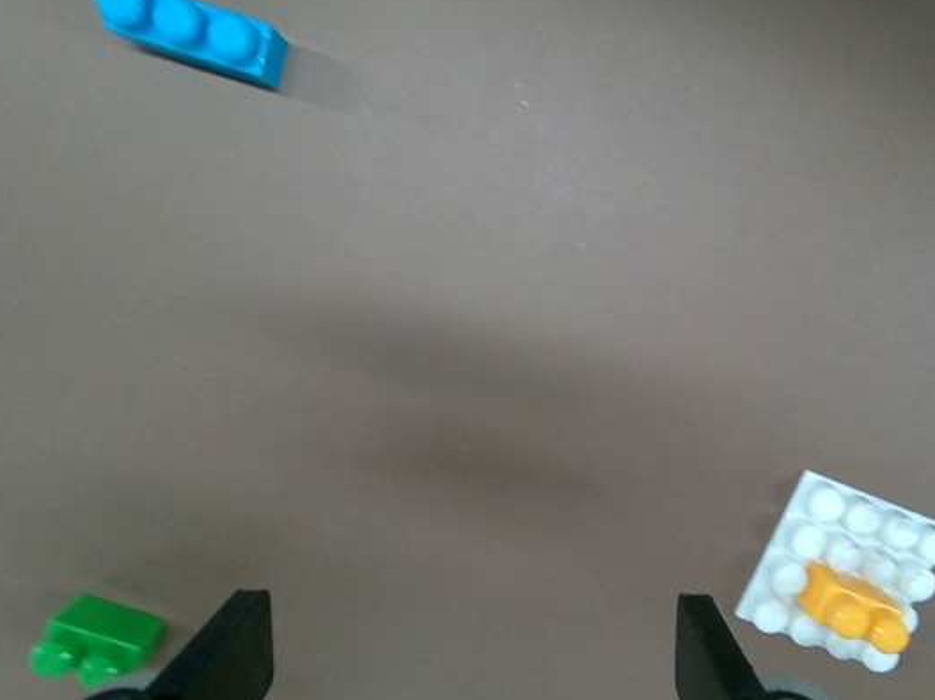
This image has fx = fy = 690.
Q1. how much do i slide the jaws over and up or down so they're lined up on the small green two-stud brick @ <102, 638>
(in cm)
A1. Jog 27.9 cm to the left and 16.4 cm down.

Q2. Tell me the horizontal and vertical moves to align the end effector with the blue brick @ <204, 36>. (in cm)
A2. The offset is 17.8 cm to the left and 22.7 cm up.

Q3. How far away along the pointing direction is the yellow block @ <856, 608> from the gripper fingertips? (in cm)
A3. 31.5 cm more.

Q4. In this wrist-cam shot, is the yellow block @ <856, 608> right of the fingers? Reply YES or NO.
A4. YES

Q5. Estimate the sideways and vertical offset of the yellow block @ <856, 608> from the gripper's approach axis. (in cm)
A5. The in-plane displacement from the gripper axis to the yellow block @ <856, 608> amounts to 25.1 cm to the right and 15.3 cm down.

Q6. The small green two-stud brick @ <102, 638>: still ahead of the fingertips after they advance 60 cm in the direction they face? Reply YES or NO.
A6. NO

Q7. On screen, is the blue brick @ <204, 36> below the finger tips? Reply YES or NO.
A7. NO.

